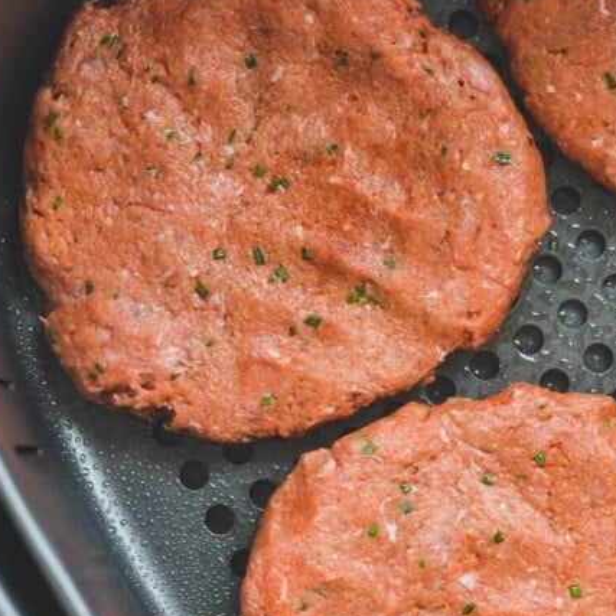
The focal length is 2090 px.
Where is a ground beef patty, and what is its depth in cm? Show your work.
Position in the image: (271, 195)
Edge pixels: (23, 217), (541, 168)
Size in pixels = √((541 - 23)² + (217 - 168)²) = 520 px
Real size ≈ 10.4 cm
Distance = focal length · real size / size in pixels = 2090 · 10.4 / 520 = 41.8 cm
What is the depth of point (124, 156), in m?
0.416
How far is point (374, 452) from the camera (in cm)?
41.2
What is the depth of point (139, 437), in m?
0.427
